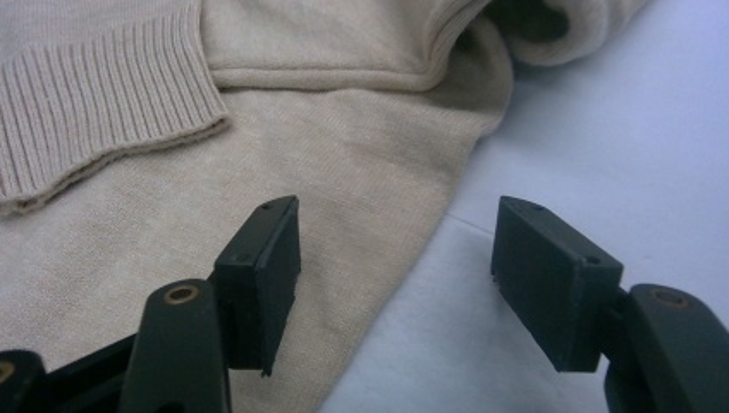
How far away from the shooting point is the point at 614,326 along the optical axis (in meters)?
0.064

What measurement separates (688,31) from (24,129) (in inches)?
9.89

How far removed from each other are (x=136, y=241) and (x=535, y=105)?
5.50 inches

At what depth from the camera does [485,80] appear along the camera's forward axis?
0.130 metres

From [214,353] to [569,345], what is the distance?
0.060 meters

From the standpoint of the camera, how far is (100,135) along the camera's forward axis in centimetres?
12.3

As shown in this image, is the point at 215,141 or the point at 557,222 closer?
the point at 557,222

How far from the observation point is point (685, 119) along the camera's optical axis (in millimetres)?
131

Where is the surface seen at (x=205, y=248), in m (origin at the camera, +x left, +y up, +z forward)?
(0.046, -0.012, 0.109)

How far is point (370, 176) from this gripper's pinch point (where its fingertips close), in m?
0.018

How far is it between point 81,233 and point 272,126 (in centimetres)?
6.7

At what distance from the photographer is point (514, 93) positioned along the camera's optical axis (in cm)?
13.7

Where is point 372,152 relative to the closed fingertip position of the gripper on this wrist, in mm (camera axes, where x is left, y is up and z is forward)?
(6, 24, 11)

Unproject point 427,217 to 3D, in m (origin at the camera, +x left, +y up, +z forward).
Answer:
(-0.019, -0.004, 0.114)

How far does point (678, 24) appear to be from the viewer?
0.500ft

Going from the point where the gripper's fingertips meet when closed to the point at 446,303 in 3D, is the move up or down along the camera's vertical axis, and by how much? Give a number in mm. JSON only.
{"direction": "down", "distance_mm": 21}

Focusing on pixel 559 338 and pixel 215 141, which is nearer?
pixel 559 338

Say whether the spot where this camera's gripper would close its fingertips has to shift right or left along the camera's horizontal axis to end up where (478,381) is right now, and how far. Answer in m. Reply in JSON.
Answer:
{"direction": "right", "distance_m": 0.020}

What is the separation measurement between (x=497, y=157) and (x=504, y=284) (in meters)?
0.046

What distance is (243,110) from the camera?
0.435 ft

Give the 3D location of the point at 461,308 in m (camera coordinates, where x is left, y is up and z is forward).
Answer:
(-0.027, -0.028, 0.103)

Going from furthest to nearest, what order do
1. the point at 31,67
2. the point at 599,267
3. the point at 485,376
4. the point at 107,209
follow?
the point at 31,67, the point at 107,209, the point at 485,376, the point at 599,267

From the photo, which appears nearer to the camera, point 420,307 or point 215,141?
point 420,307

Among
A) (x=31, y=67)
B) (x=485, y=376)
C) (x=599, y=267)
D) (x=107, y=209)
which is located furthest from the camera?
(x=31, y=67)

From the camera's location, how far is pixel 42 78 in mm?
135

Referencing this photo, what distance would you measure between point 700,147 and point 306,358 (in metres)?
0.145

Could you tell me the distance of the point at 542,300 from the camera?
7.3 cm
